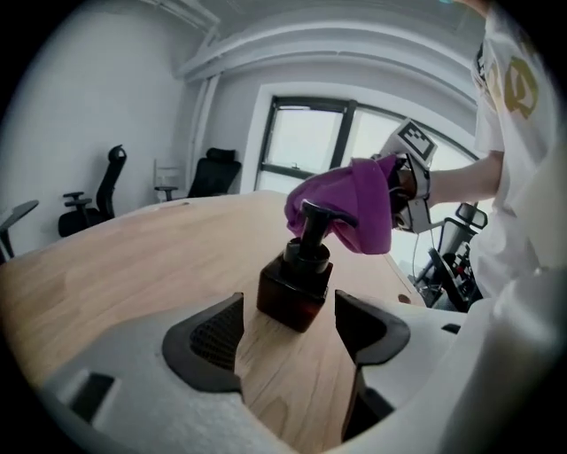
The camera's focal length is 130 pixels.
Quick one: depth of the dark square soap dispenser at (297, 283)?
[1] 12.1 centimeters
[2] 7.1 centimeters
1
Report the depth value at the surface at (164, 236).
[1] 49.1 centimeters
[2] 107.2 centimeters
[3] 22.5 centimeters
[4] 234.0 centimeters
3
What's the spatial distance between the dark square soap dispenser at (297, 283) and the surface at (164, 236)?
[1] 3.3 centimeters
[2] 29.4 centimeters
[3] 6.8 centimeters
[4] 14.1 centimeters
2
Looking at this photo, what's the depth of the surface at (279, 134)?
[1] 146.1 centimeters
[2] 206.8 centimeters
1
